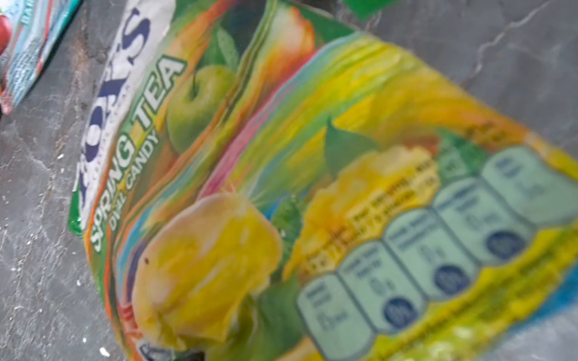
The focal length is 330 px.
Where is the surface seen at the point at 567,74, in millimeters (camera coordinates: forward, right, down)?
(118, 78, -29)

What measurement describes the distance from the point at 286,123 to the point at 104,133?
66mm

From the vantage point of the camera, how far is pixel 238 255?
76mm

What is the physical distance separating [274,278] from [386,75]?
48 millimetres

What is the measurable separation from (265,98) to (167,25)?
0.141 ft

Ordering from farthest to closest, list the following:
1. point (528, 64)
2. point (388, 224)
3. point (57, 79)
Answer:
point (57, 79)
point (528, 64)
point (388, 224)

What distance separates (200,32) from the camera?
0.088m

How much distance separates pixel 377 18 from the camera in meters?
0.126

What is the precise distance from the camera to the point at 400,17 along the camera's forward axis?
12.4 cm

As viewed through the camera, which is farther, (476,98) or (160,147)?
(476,98)

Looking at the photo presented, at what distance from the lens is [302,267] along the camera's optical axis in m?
0.072

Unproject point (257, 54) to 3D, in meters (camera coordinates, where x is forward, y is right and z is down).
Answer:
(0.081, -0.008, -0.029)

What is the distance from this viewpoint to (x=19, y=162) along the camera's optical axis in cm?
16.2

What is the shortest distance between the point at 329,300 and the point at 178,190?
0.146ft

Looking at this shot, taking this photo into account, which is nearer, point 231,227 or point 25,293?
point 231,227

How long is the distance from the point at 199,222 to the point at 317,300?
0.033 metres

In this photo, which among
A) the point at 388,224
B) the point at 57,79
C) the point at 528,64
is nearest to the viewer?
the point at 388,224

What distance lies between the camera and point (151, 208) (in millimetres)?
85

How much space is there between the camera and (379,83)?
0.251 feet

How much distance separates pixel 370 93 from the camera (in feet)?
0.250

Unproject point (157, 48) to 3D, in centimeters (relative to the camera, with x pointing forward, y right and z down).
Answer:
(9.4, -4.1, -3.8)

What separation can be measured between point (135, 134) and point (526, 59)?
0.121 metres
